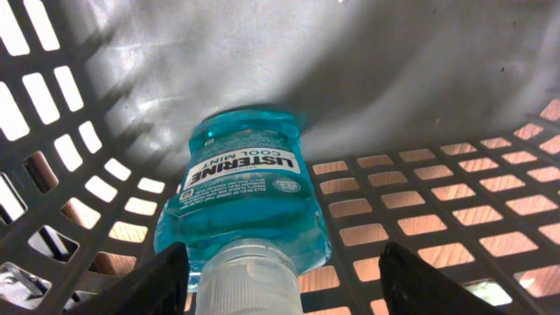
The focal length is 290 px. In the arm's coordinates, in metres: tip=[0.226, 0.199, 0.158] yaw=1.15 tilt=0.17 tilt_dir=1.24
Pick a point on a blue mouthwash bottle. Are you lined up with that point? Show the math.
Blue mouthwash bottle: at (246, 199)
Going straight down, the gripper lands at: (279, 258)
Gap right in the picture ≈ -0.009 m
Gap up in the picture ≈ 0.010 m
Picture right, in the arm's axes = (cos(yaw), sin(yaw)) = (cos(1.15), sin(1.15)) = (0.408, 0.913)
Picture up, in the arm's axes = (-sin(yaw), cos(yaw)) = (-0.913, 0.408)
Move = gap right × picture right + gap up × picture up = -0.009 × (0.408, 0.913) + 0.010 × (-0.913, 0.408) = (-0.013, -0.004) m
New position = tip + move = (0.226, 0.199) + (-0.013, -0.004) = (0.213, 0.195) m
Length of the move = √((-0.013)² + (-0.004)²) = 0.014 m
Lined up (within 0.02 m)? 0.014 < 0.02, so yes
